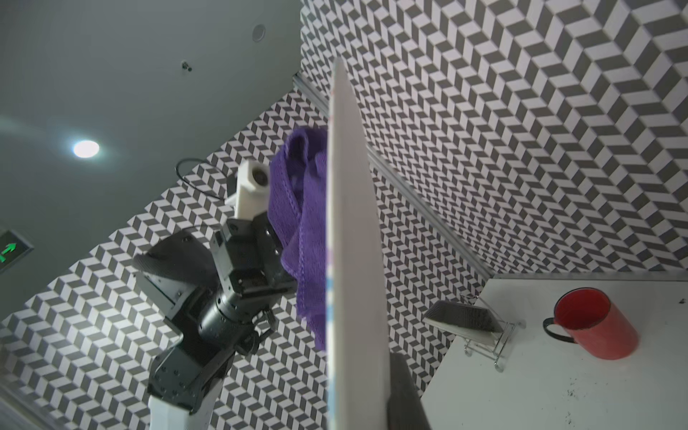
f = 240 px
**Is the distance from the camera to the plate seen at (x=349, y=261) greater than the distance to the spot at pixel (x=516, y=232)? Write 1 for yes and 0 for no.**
0

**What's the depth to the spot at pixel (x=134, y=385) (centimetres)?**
It's 57.3 cm away.

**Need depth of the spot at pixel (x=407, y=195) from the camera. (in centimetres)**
The camera is 81.8 cm from the spot at pixel (x=407, y=195).

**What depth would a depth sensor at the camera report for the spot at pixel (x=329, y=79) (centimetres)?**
71.3 cm from the camera.

